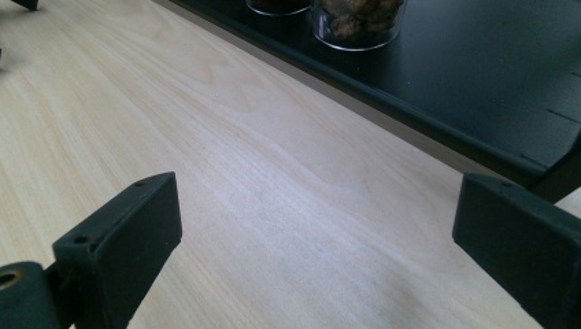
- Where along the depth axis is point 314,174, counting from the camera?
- 16.0 cm.
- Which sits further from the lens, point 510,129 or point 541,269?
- Point 510,129.
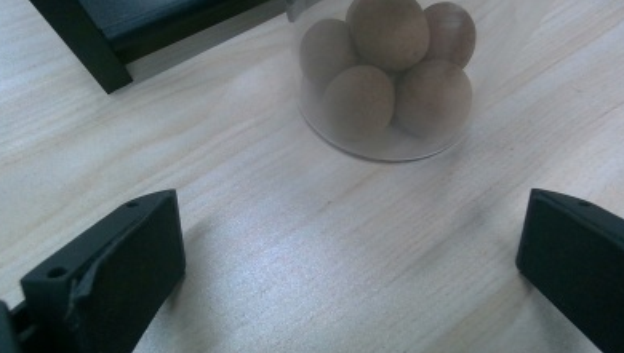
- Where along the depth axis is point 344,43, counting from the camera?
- 8.0 cm.
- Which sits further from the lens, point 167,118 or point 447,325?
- Point 167,118.
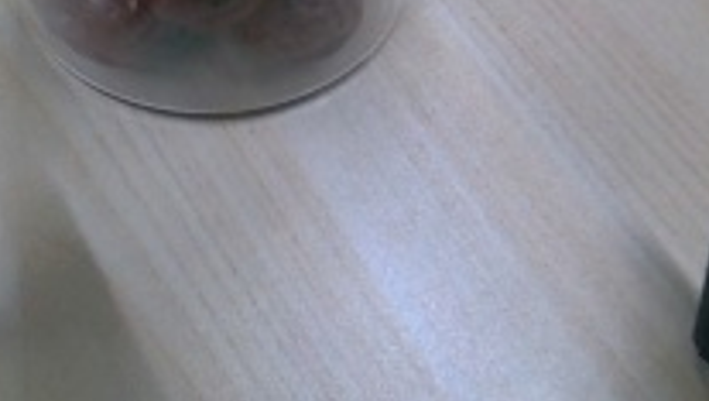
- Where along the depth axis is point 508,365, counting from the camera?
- 9.8 cm.
